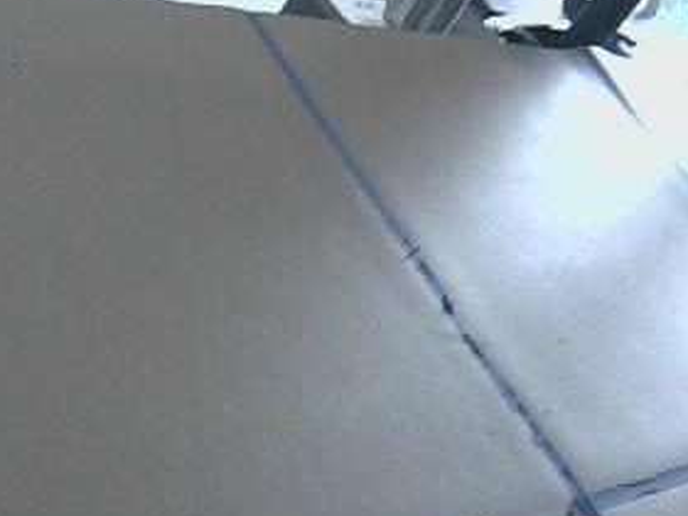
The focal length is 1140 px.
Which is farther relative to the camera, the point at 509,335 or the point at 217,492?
the point at 509,335

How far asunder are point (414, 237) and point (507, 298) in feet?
0.207

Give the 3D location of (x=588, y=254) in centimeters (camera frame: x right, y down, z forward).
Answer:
(15.0, -0.2, 74.1)

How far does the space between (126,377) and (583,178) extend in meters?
0.434

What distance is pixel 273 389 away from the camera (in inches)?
20.10

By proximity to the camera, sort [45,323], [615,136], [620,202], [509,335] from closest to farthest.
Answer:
[45,323], [509,335], [620,202], [615,136]

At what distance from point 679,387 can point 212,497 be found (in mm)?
345

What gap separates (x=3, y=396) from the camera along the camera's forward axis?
428 millimetres

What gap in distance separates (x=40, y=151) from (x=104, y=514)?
0.196 m

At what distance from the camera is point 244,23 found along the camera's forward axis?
2.332ft

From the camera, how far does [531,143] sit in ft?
2.626

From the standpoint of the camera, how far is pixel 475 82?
81.8 centimetres

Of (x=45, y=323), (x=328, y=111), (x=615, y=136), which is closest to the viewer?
(x=45, y=323)

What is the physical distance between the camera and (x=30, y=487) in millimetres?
406

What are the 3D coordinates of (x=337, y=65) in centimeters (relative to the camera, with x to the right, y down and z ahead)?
(-0.5, -12.1, 73.5)

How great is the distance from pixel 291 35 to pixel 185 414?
333 mm

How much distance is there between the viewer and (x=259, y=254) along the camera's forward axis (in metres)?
0.570

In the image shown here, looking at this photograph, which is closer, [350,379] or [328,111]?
[350,379]

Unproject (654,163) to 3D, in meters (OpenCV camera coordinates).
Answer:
(0.225, -0.068, 0.881)

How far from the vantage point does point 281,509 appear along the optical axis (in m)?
0.465

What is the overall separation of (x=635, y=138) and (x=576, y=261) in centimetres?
20.1

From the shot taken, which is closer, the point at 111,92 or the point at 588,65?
the point at 111,92

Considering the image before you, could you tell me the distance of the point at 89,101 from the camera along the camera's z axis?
0.578 m
